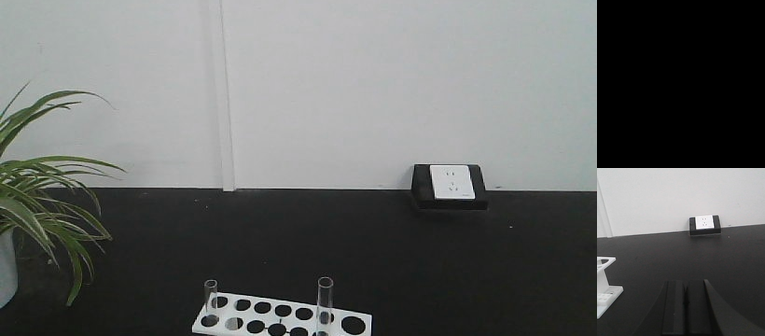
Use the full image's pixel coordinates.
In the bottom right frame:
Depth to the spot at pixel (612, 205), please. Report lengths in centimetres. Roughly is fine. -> Approx. 87 cm.
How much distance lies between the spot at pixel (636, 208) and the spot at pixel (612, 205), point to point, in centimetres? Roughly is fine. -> Approx. 12 cm.
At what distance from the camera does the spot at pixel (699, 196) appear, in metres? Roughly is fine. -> Approx. 0.84 m.
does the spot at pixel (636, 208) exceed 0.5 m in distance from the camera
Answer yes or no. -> Yes.
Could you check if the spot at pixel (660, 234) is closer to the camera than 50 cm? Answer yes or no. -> No.
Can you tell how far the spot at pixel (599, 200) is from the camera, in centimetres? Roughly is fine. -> Approx. 86 cm.
